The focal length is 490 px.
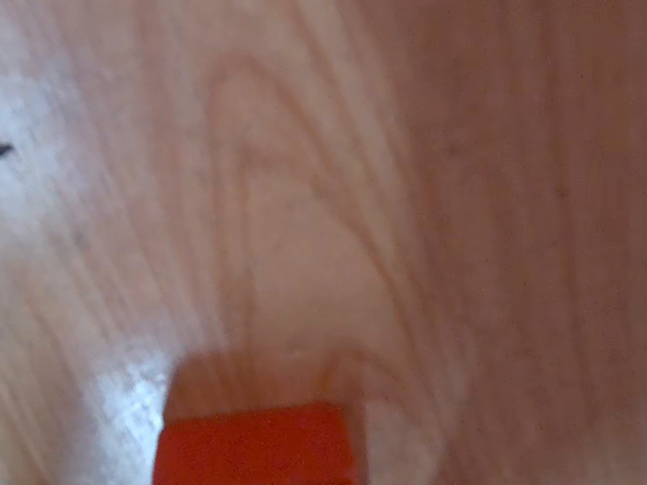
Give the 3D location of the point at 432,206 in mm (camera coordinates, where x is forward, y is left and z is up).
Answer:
(70, -13, 4)

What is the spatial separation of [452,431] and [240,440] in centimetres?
3.5

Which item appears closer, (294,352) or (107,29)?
(107,29)

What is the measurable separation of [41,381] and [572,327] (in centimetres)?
8.0

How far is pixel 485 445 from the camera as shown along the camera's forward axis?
87mm

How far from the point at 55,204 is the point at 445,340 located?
0.192 ft

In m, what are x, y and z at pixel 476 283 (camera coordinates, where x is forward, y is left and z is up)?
(0.075, -0.020, -0.006)

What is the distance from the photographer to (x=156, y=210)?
62 millimetres

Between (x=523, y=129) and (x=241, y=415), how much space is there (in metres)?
0.05

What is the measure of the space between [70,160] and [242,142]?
2.2 cm

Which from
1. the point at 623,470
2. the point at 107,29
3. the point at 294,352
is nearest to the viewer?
the point at 107,29

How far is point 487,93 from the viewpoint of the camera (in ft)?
0.21

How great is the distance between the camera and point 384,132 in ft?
0.21

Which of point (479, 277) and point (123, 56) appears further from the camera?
point (479, 277)

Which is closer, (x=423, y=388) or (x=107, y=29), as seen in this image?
(x=107, y=29)

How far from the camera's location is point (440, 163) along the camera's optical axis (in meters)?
0.07

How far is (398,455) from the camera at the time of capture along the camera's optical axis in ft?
0.28

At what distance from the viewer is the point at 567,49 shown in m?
0.07

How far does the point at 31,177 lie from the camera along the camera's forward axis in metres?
0.06

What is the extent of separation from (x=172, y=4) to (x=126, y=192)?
0.069 ft

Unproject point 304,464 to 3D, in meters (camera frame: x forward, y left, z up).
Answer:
(0.070, 0.003, -0.030)

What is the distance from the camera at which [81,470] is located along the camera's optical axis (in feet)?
0.24

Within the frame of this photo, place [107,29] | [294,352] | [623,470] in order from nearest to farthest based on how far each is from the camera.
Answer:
[107,29], [294,352], [623,470]
